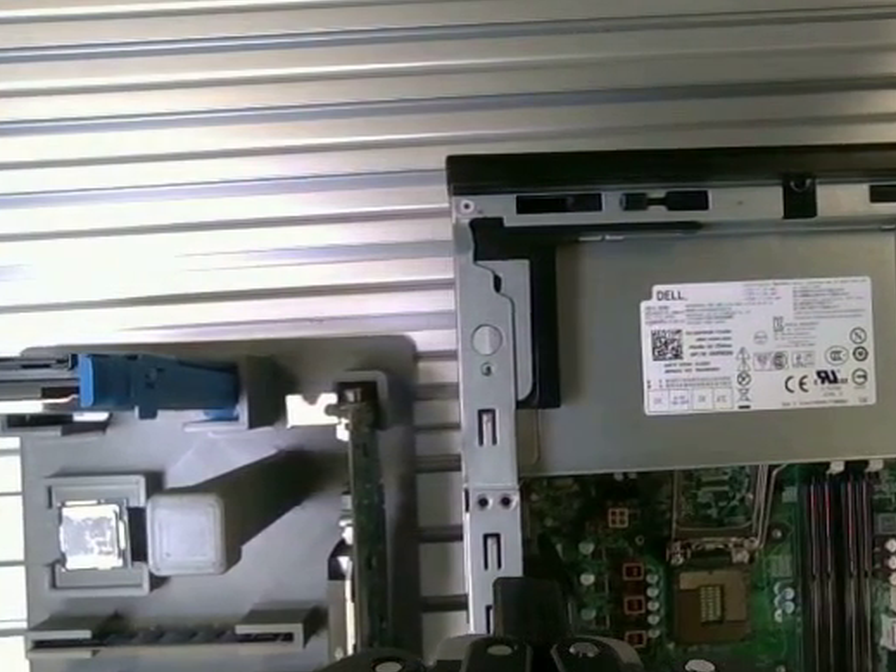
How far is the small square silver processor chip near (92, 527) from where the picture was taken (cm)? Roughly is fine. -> 36 centimeters
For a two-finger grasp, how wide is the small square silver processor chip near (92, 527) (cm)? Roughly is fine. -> 4 centimeters
